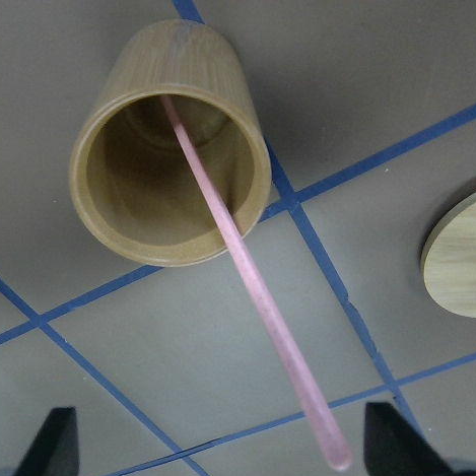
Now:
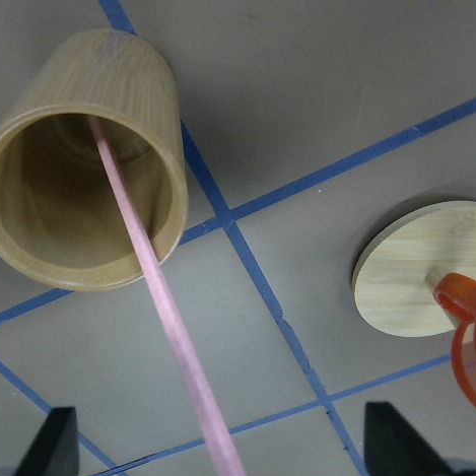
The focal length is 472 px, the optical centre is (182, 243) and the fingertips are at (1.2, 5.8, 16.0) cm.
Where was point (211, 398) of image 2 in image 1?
[302, 361]
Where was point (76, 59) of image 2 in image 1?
[155, 47]
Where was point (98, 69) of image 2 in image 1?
[180, 54]
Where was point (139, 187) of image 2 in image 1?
[213, 169]
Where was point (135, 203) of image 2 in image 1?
[214, 182]
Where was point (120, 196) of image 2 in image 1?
[200, 176]
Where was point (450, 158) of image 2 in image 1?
out of view
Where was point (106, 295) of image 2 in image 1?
[174, 280]
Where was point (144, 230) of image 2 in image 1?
[225, 207]
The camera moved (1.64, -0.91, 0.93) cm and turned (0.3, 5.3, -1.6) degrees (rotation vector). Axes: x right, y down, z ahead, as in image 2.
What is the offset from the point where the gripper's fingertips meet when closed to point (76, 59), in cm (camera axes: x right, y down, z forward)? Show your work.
Same point in image 1: (155, 47)
Lens distortion: small
With the camera's turn undone = (155, 47) rotated by (-0.3, -5.3, 1.6) degrees = (116, 47)
Parallax in x = 116 − 76 = 40 px
Pixels from centre = 116 − 182 = -66 px
Depth = (focal length × move right − pixels from centre × move ahead) / parallax = (472 × 1.64 − (-66) × 0.93) / 40 = (774.08 − (-61.38)) / 40 = 835.46 / 40 = 20.9 cm
Right of the camera = (x − centre x) × depth / focal length = (76 − 182) × 20.9 / 472 = -4.7 cm
Down from the camera = (y − centre y) × depth / focal length = (59 − 243) × 20.9 / 472 = -8.1 cm
From the fingertips = (right, down, depth) − fingertips = (-4.7, -8.1, 20.9) − (1.2, 5.8, 16.0) = (-5.9, -13.9, 4.9) cm
If I closed now, would that point be between the fingertips? no
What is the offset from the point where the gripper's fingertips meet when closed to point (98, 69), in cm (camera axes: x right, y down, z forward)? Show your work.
Same point in image 1: (180, 54)
Lens distortion: small
With the camera's turn undone = (180, 54) rotated by (-0.3, -5.3, 1.6) degrees = (142, 55)
Parallax in x = 142 − 98 = 44 px
Pixels from centre = 142 − 182 = -40 px
Depth = (focal length × move right − pixels from centre × move ahead) / parallax = (472 × 1.64 − (-40) × 0.93) / 44 = (774.08 − (-37.2)) / 44 = 811.28 / 44 = 18.4 cm
Right of the camera = (x − centre x) × depth / focal length = (98 − 182) × 18.4 / 472 = -3.3 cm
Down from the camera = (y − centre y) × depth / focal length = (69 − 243) × 18.4 / 472 = -6.8 cm
From the fingertips = (right, down, depth) − fingertips = (-3.3, -6.8, 18.4) − (1.2, 5.8, 16.0) = (-4.5, -12.6, 2.4) cm
If I closed now, would that point be between the fingertips? no
